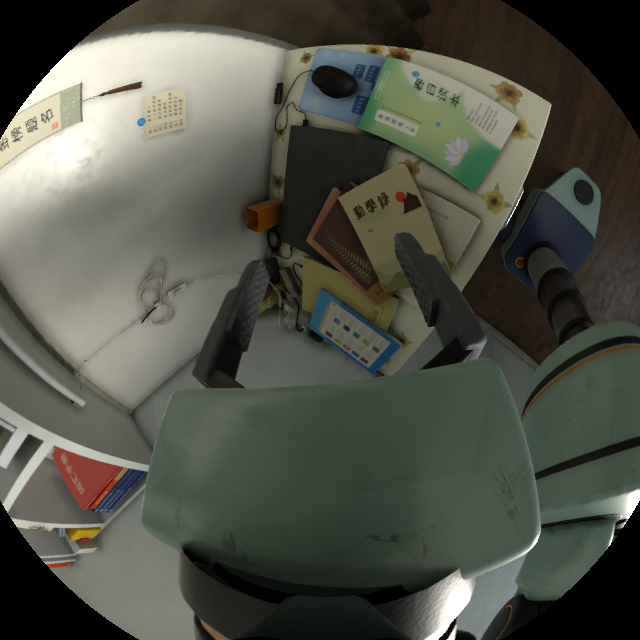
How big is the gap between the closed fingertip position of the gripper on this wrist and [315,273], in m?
0.52

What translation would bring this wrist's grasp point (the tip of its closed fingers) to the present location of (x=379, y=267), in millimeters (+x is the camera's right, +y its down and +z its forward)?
(121, -73, 321)

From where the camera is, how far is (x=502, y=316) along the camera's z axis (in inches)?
39.24

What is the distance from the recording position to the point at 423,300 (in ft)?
0.28

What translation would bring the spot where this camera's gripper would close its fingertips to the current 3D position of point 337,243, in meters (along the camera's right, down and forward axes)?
(0.036, -0.140, 0.368)

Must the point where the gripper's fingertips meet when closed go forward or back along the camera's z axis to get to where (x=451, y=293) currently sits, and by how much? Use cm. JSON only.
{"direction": "back", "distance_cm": 5.6}

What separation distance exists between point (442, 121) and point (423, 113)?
0.04 meters

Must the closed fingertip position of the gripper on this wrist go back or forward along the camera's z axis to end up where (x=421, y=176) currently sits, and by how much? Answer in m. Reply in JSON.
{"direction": "forward", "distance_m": 0.210}

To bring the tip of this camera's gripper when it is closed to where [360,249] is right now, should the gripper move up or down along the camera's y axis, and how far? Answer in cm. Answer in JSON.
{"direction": "up", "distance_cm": 11.8}

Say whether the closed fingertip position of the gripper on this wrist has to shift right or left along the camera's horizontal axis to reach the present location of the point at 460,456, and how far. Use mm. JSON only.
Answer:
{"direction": "right", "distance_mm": 18}

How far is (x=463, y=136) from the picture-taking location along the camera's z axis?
23.1cm

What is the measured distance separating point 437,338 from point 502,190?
0.80 m

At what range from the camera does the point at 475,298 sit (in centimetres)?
106.6

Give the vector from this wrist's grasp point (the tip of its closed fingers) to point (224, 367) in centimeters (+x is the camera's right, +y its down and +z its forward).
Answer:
(-4.5, 5.9, -4.4)

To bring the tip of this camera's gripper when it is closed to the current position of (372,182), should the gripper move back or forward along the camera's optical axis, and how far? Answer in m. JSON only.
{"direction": "forward", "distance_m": 0.216}

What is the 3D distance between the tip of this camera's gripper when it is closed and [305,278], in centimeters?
55.4

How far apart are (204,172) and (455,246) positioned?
56.8 centimetres

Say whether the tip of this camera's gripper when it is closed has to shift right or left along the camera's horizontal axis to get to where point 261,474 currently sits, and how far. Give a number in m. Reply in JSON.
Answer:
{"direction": "left", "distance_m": 0.016}

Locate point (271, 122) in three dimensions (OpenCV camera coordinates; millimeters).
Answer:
(-130, -527, 415)

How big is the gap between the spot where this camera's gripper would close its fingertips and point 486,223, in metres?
0.39
